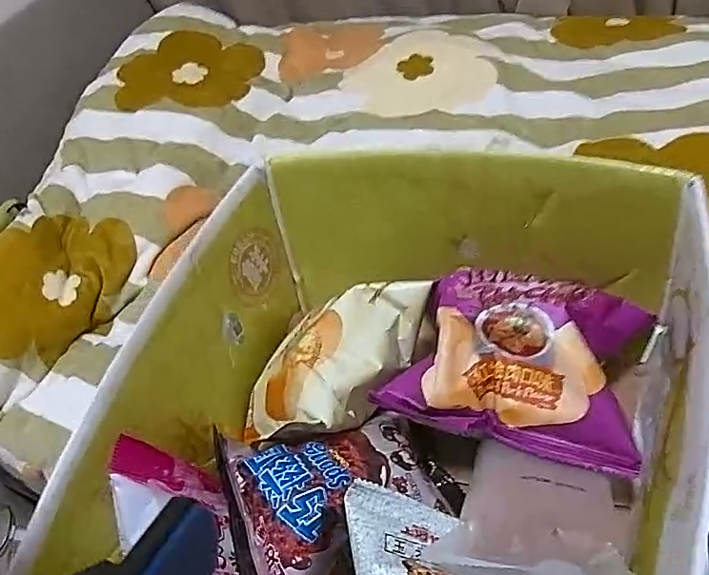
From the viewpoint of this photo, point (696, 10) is 103.5 cm away.
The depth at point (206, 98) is 103.6 cm.
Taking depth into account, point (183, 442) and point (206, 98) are 87.5 cm apart.
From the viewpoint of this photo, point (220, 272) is 32.5 cm away.
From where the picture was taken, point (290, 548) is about 23.2 cm away.
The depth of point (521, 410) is 25.5 cm.
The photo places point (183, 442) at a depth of 30.1 cm.
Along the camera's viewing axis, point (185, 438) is 30.2 cm out.
